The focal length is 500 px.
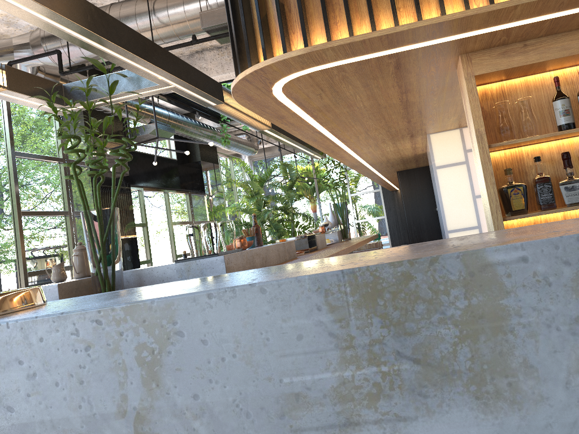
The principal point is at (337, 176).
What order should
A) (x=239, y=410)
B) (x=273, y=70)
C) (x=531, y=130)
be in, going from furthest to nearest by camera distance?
1. (x=531, y=130)
2. (x=273, y=70)
3. (x=239, y=410)

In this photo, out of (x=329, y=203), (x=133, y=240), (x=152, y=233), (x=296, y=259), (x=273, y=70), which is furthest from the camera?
(x=152, y=233)

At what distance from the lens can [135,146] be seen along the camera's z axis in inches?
113

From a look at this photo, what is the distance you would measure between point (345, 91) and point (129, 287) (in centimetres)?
172

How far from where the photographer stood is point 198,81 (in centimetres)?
338

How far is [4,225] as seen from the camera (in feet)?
21.1

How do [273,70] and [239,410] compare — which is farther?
[273,70]

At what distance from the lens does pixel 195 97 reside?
3.53 m

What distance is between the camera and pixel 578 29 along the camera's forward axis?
2508 millimetres

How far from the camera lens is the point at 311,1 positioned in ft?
7.59

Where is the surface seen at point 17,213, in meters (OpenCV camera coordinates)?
(-4.21, 0.49, 6.61)

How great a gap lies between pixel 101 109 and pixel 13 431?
7.41 m

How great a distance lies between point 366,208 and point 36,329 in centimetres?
1450

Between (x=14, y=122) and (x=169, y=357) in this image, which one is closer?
(x=169, y=357)

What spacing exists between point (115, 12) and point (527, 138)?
4.54 meters

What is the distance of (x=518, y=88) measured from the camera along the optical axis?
2.78 metres

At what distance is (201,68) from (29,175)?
9.77 ft

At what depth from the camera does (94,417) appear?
0.67 m

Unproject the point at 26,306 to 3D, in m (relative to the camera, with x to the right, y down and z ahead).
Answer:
(-0.56, 0.23, 0.90)

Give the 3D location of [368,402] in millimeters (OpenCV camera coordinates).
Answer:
(39, 274, 610)

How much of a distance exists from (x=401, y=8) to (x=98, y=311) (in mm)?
1912

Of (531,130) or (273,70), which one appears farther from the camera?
(531,130)

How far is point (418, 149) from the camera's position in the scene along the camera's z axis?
618cm
